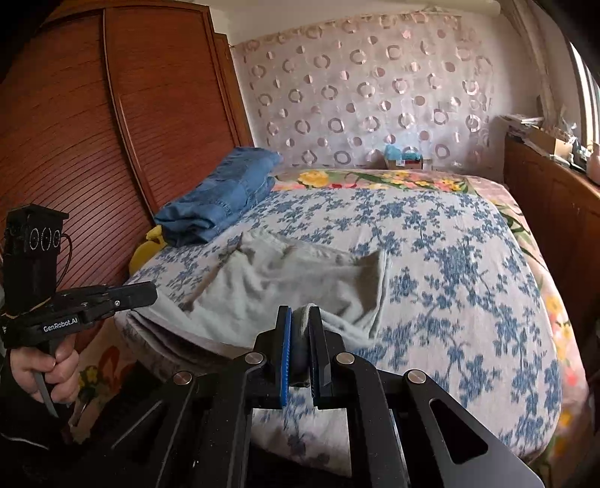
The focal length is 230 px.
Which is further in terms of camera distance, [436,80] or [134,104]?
[436,80]

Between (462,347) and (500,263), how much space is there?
16.1 centimetres

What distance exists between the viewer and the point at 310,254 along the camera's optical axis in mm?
318

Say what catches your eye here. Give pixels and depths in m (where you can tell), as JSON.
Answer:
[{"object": "small box", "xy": [405, 163], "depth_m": 1.647}, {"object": "wooden wardrobe", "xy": [93, 131]}]

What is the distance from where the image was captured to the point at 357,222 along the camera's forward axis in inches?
15.72

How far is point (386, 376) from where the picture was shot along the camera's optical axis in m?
0.071

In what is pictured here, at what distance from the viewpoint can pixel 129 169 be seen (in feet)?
2.337

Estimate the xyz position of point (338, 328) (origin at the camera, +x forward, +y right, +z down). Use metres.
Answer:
(0.181, 0.033, 0.056)

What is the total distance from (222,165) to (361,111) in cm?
166.8

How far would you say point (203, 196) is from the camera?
46.9cm

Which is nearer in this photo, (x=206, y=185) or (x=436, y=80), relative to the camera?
(x=206, y=185)

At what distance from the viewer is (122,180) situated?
27.19 inches

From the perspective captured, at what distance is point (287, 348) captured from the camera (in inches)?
3.47

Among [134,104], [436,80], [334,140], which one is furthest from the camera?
[334,140]

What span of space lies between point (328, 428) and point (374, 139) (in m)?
2.126

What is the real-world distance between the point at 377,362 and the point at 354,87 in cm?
209.1

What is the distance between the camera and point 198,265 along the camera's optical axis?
1.295 ft

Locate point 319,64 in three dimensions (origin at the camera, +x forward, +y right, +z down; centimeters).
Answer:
(151.0, 18.3, -166.1)
